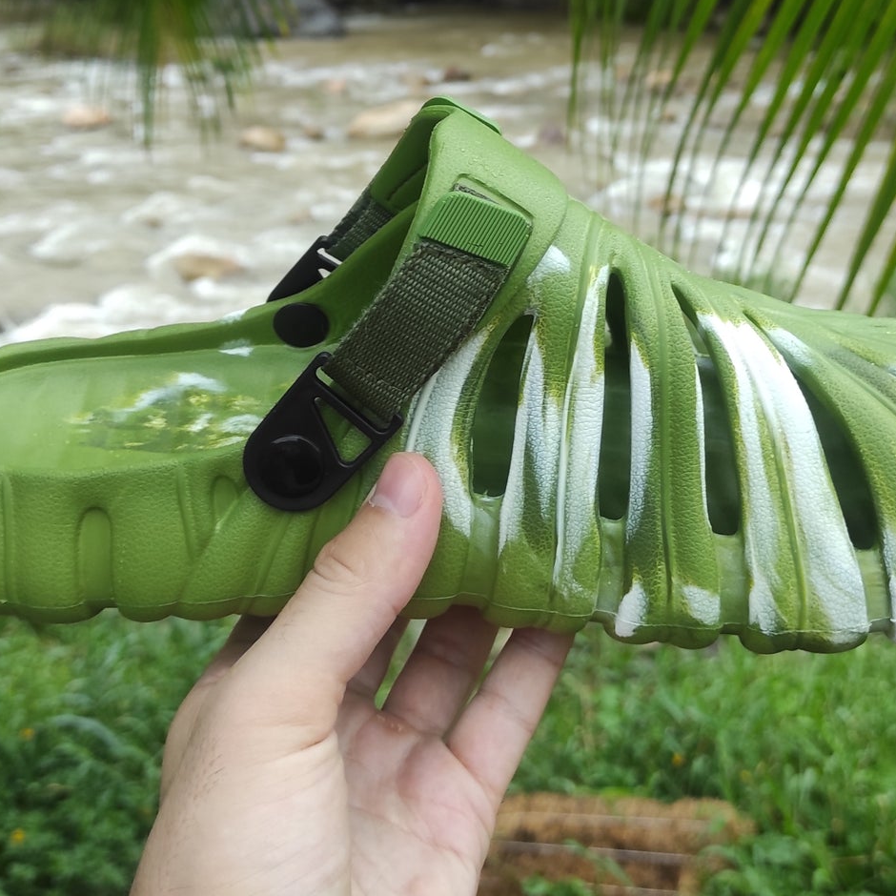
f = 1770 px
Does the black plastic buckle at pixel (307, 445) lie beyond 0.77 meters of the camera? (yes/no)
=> No
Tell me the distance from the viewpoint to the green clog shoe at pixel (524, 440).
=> Approximately 0.449 meters.
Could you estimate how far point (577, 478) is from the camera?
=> Somewhere near 0.448 meters.
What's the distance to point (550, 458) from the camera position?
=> Maybe 0.448 meters.
